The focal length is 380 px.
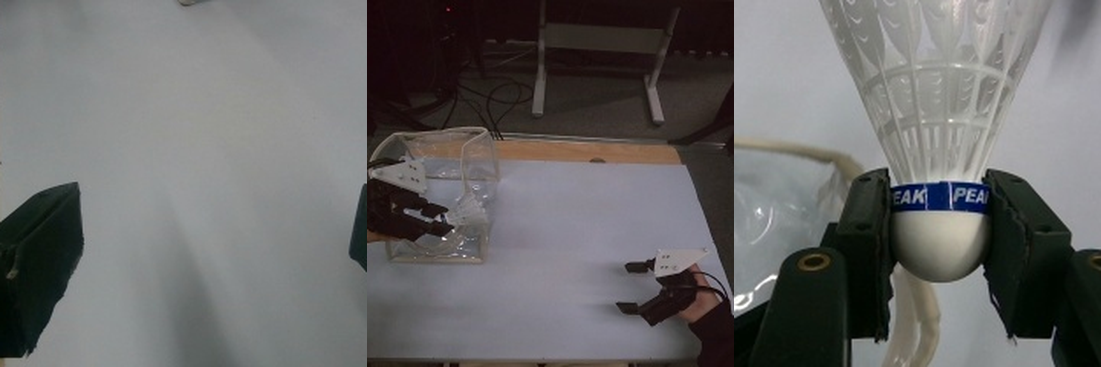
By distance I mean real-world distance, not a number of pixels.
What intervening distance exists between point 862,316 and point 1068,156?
0.324 m

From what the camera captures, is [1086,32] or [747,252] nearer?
[747,252]

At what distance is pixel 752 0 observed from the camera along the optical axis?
42.2cm

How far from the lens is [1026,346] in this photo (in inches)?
11.86

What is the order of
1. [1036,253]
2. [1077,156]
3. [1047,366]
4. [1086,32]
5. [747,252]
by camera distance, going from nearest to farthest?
[1036,253]
[1047,366]
[747,252]
[1077,156]
[1086,32]

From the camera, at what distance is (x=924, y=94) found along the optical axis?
85 millimetres

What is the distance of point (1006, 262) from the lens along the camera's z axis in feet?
0.277

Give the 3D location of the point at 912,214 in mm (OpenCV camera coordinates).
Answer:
(-1, 8, 91)

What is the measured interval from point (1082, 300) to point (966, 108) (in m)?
0.046

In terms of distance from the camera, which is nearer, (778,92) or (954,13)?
(954,13)

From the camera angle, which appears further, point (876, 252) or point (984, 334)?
point (984, 334)

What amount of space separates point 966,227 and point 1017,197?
14 mm

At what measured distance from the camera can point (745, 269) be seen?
1.048ft

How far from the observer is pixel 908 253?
0.092 m

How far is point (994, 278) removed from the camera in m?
0.091

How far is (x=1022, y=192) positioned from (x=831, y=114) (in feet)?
1.010

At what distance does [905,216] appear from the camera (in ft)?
0.301

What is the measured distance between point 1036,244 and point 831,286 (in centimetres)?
4.0

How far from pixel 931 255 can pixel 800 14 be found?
1.331 ft

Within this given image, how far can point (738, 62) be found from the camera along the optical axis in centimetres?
39.3

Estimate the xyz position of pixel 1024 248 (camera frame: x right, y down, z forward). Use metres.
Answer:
(0.021, 0.013, 0.076)

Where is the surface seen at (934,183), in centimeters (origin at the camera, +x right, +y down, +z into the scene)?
(0.4, 0.0, 8.9)

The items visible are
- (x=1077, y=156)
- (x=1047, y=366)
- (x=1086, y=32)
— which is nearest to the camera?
(x=1047, y=366)
